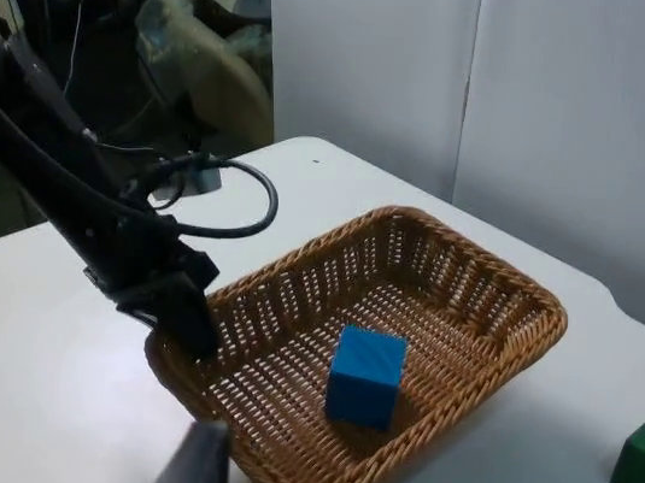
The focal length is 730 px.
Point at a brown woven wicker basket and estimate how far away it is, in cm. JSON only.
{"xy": [394, 274], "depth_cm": 72.1}
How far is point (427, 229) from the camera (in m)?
0.67
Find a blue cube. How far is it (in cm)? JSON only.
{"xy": [364, 376], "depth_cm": 55.3}
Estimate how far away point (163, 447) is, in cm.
60.5
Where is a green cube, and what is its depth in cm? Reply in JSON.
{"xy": [627, 479], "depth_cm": 55.6}
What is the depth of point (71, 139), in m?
0.46
